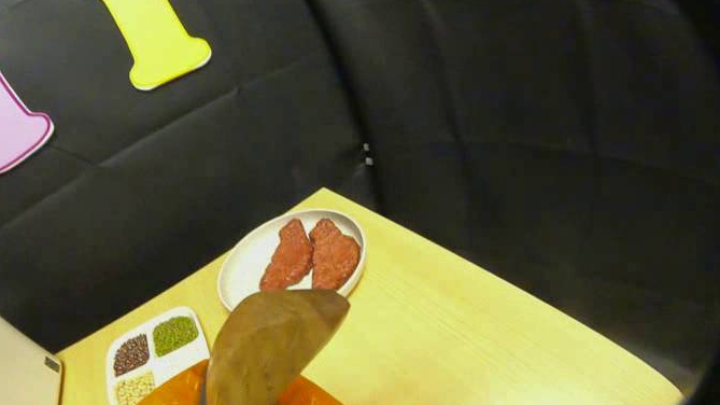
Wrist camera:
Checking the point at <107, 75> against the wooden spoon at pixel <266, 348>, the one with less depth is the wooden spoon at pixel <266, 348>.
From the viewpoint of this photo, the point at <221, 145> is 62.3 cm away.
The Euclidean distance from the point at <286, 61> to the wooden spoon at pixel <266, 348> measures 71.9 cm.
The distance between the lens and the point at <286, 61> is 68.3 cm.
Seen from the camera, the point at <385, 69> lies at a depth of 71.9 cm.
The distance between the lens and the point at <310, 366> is 31.5 cm.
